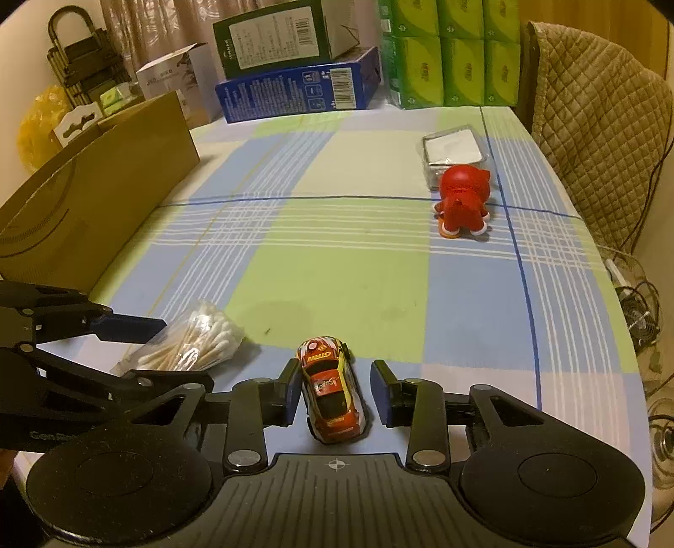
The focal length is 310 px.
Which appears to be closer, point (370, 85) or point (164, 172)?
point (164, 172)

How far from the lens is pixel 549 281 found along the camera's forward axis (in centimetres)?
20.2

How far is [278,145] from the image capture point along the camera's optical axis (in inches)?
16.30

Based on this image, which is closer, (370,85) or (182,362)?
(182,362)

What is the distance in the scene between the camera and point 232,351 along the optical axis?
0.616ft

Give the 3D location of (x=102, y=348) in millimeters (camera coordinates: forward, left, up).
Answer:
(220, 208, -50)

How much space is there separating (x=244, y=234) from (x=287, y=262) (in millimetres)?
68

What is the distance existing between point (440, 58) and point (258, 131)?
33.0 cm

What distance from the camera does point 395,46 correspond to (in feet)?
1.225

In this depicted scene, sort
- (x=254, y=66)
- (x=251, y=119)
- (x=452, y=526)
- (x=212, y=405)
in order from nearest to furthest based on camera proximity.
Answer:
1. (x=452, y=526)
2. (x=212, y=405)
3. (x=254, y=66)
4. (x=251, y=119)

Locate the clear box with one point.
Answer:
[455,154]

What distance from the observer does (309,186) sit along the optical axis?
0.327 m

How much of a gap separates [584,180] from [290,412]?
0.773m

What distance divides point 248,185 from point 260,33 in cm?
30.2

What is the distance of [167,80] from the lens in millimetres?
467

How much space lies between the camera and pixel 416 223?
0.264 metres

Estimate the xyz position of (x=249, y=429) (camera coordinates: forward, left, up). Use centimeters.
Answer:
(6.8, 2.1, -3.3)

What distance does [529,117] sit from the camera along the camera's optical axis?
49.3 centimetres
